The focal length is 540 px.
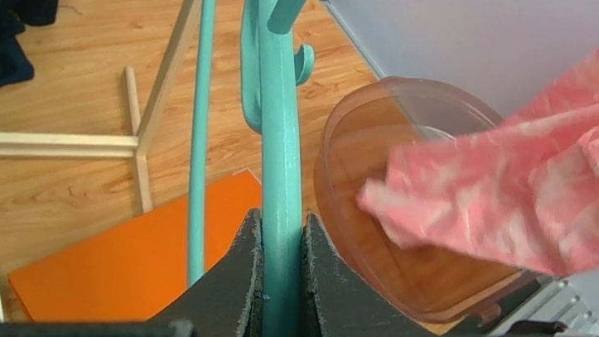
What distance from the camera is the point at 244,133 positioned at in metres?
0.80

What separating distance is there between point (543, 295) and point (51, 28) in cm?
81.1

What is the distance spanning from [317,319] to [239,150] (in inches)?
27.59

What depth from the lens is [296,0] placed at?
13.2 centimetres

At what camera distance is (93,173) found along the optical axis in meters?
0.65

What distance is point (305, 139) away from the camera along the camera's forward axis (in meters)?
0.84

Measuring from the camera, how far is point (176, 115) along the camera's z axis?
75.8cm

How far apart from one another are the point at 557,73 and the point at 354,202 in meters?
0.37

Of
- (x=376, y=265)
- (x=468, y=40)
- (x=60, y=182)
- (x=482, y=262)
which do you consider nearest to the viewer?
(x=60, y=182)

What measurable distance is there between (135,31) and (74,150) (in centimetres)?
25.7

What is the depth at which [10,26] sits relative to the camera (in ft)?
2.30

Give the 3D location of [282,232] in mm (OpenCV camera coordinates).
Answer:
(-4, 14, 122)

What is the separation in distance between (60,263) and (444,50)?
72.2 centimetres

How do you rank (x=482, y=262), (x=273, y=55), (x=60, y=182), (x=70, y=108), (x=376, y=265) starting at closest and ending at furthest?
(x=273, y=55), (x=60, y=182), (x=70, y=108), (x=376, y=265), (x=482, y=262)

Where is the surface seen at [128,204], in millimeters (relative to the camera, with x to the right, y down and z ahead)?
(-210, 44, 652)

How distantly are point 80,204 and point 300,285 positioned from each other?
592 mm

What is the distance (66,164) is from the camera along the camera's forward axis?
64.6 centimetres

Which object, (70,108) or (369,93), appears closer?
(70,108)

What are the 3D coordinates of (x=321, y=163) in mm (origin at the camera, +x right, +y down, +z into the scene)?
(29, -7, 725)

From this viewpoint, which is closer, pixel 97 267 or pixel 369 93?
pixel 97 267

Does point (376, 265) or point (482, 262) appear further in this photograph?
point (482, 262)

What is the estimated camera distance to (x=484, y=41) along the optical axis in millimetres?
902

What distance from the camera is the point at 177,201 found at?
0.65 metres
